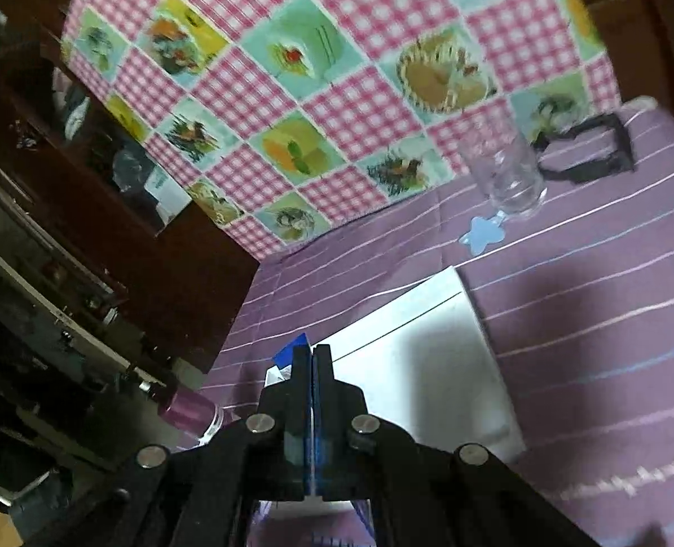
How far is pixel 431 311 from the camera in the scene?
36.7 cm

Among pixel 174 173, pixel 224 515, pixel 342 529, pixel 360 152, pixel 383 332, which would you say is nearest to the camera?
pixel 224 515

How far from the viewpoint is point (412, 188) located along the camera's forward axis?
0.54m

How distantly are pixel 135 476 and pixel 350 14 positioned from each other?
0.42 metres

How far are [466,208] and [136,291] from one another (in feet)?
3.94

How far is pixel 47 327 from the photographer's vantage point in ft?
8.55

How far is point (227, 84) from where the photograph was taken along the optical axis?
416 millimetres

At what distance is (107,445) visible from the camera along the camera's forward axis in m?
2.37

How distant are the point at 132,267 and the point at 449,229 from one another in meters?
1.02

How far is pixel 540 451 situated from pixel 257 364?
0.44 meters

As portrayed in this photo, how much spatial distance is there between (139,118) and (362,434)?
2.060 feet

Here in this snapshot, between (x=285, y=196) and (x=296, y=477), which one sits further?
(x=285, y=196)

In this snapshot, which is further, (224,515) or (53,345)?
(53,345)

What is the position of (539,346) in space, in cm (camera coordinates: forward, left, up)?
(25.5, -17.4, -6.2)

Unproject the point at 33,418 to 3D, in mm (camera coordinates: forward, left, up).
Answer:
(1740, 2331, -1167)

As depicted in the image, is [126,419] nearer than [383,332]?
No

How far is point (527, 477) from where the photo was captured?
191 mm

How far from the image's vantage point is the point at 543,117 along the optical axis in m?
0.38

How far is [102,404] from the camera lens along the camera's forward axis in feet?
9.68

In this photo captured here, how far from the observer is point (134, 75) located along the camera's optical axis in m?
0.41

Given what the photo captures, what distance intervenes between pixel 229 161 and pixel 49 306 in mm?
1896

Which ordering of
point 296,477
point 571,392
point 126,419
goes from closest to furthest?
1. point 296,477
2. point 571,392
3. point 126,419

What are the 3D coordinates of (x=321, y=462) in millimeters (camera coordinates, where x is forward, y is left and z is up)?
(74, 3, -45)
